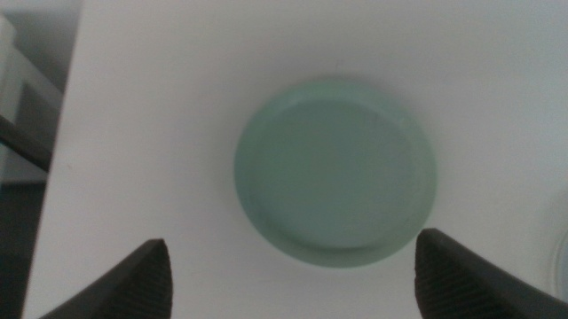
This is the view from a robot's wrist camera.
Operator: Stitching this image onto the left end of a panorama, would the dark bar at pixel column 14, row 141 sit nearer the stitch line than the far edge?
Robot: no
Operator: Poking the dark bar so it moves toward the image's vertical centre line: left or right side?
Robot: left
